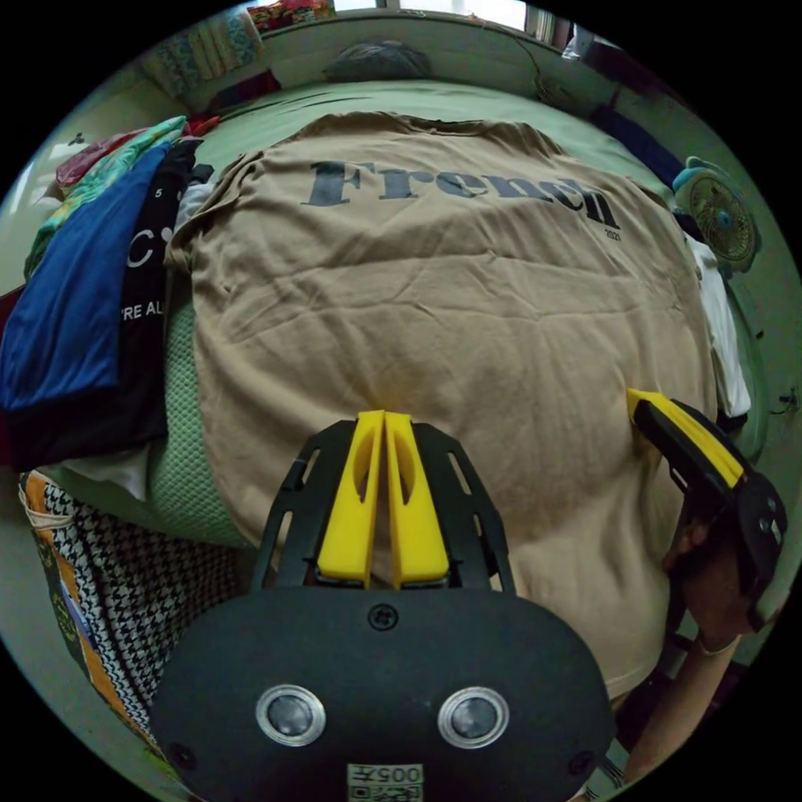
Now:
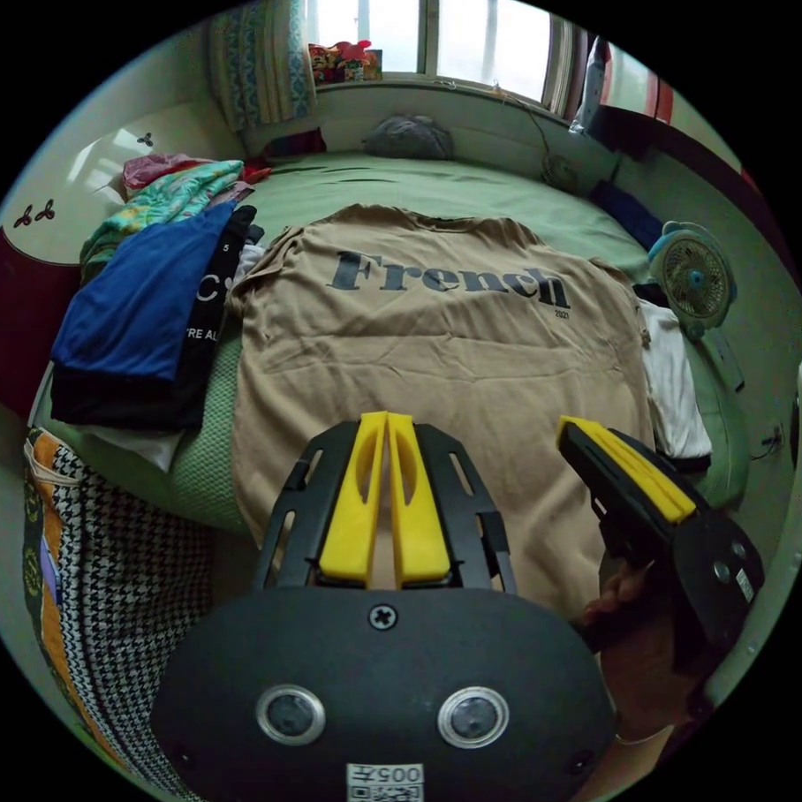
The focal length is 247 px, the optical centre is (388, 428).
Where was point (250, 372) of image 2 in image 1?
[210, 345]
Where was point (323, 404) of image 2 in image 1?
[326, 376]
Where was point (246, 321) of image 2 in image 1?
[196, 276]
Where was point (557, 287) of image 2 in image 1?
[602, 203]
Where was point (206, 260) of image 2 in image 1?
[134, 215]
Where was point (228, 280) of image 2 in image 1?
[166, 231]
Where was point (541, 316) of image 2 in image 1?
[594, 235]
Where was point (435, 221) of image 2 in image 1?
[435, 123]
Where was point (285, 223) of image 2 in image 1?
[239, 152]
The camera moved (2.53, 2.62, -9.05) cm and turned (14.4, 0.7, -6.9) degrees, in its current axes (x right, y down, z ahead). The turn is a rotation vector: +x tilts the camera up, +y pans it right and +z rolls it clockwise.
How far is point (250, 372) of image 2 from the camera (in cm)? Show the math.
Same point in image 1: (210, 345)
Lens distortion: too large to triangulate
Depth by eye ≈ 27.4 cm
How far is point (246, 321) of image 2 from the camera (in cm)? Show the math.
Same point in image 1: (196, 276)
Lens distortion: too large to triangulate
Depth by eye ≈ 28.3 cm
